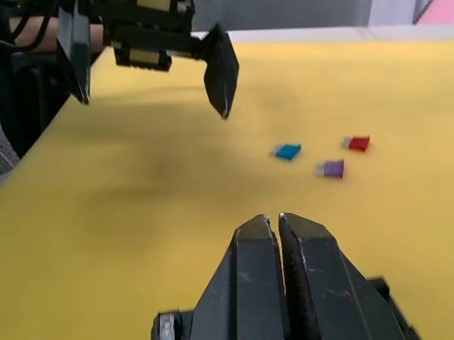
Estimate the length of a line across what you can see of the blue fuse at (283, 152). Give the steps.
Physical size ≈ 1.8 cm
Endpoints: (272, 152), (298, 152)
Size in pixels = 298 − 272 = 26 px
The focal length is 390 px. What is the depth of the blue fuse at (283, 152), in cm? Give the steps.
Depth = focal length × physical size / size in pixels = 390 × 1.8 / 26 = 27.0 cm
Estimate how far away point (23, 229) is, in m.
0.222
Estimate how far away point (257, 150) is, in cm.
28.4
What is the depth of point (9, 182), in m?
0.262
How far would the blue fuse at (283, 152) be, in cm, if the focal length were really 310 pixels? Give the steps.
Depth = focal length × physical size / size in pixels = 310 × 1.8 / 26 = 21.5 cm
